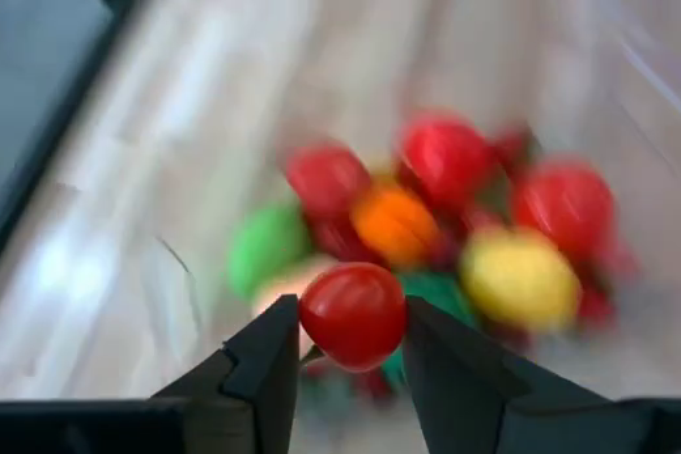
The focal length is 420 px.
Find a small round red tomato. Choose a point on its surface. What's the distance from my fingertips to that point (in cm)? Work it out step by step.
Where the fingertips would meet: pixel (350, 314), depth ≈ 11.0 cm
Small round red tomato: pixel (352, 302), depth ≈ 9.3 cm
Ahead = object depth − fingertip depth = 9.3 − 11.0 = -1.7 cm
Right of the fingertips ≈ -0.1 cm
Down from the fingertips ≈ -0.5 cm
Straight-line distance = √(ahead² + right² + down²) = √((-1.7)² + (-0.1)² + (-0.5)²) = 1.8 cm
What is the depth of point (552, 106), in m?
0.293
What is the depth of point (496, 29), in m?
0.328
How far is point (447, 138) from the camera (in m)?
0.244
